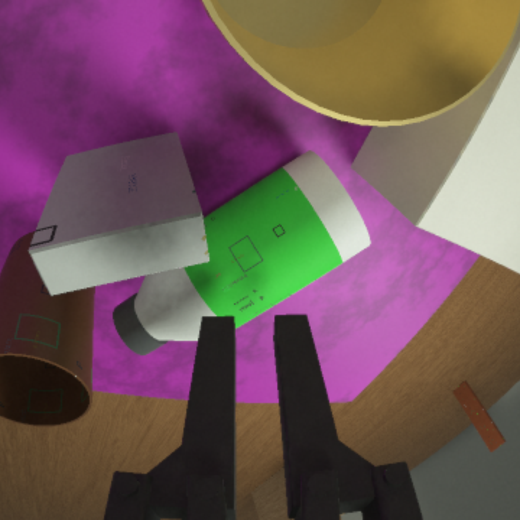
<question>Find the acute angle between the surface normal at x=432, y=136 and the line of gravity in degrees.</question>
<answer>90 deg</answer>
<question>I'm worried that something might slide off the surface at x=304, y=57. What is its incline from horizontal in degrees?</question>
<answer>75 deg</answer>
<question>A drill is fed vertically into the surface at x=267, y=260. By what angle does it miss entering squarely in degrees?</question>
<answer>26 deg</answer>
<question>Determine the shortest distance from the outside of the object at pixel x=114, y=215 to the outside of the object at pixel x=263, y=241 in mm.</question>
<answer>19 millimeters</answer>
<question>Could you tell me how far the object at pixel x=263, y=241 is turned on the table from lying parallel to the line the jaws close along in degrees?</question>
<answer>30 deg</answer>
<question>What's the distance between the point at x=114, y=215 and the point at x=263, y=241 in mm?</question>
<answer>64 millimeters</answer>
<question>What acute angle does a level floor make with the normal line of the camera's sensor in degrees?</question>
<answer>49 deg</answer>
